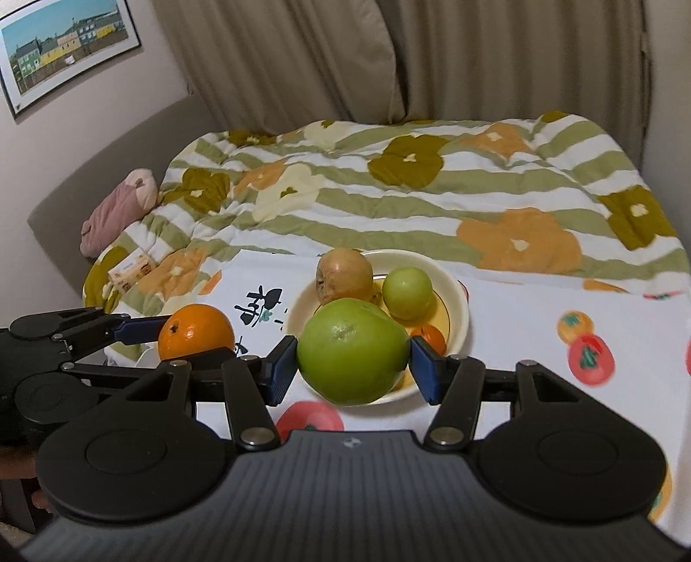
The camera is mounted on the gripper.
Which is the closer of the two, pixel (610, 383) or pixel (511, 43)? Pixel (610, 383).
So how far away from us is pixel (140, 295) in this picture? About 81.6 cm.
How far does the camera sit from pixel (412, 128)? About 113.4 cm.
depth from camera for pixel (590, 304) About 30.4 cm.
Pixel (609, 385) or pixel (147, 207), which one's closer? Pixel (609, 385).
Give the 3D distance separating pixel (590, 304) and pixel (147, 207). About 129.2 cm.
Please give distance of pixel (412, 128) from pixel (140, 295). About 110.8 cm.
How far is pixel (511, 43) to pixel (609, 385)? About 121.1 cm.
